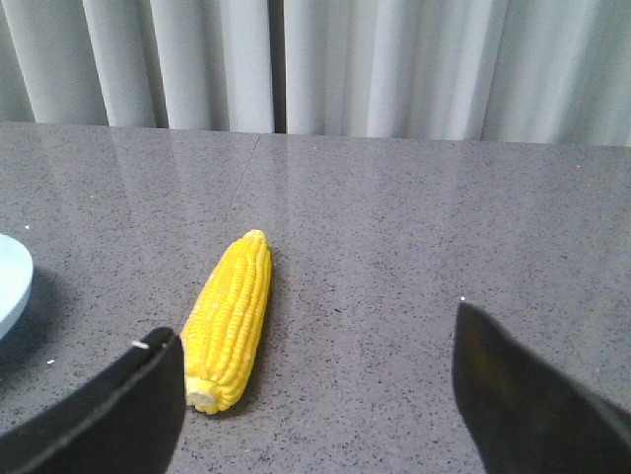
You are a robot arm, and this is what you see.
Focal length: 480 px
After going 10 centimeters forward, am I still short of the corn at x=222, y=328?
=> yes
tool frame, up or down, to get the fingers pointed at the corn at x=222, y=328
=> down
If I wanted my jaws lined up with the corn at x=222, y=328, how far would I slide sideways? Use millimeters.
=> left: 62
